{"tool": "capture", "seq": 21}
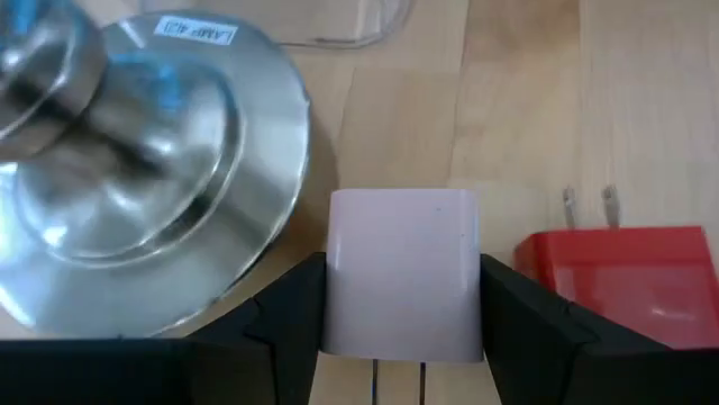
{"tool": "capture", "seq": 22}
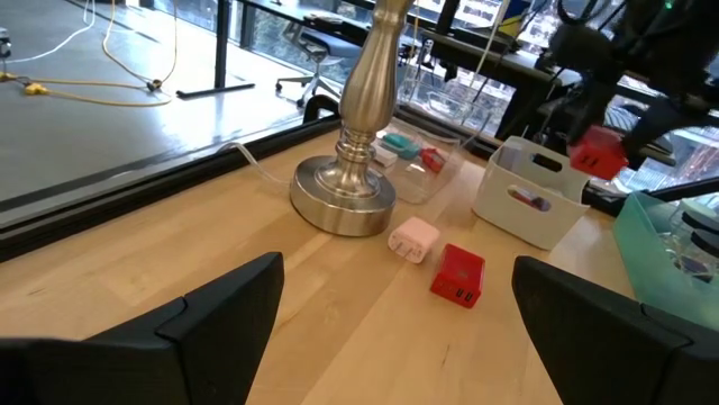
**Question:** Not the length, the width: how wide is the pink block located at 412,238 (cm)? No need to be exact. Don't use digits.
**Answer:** five centimetres

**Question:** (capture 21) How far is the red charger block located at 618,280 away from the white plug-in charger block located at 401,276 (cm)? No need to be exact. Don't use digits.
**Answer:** six centimetres

